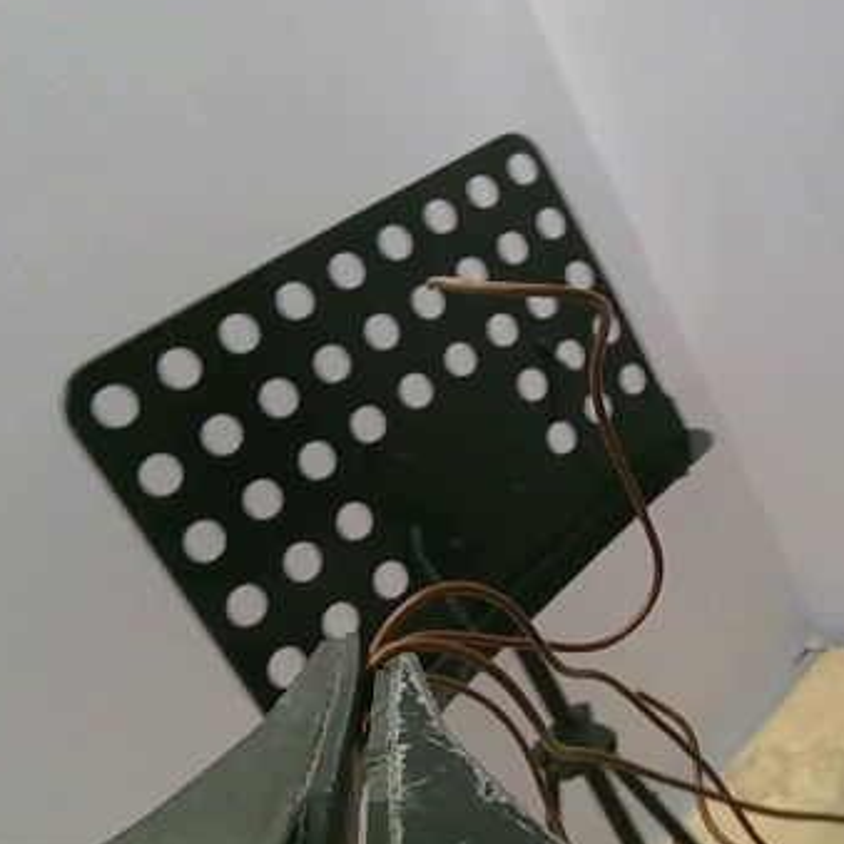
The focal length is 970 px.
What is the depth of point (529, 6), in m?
0.977
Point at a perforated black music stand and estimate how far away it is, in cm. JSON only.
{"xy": [382, 494], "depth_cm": 59.3}
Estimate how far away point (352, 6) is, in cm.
86.6
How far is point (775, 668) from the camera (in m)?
1.150
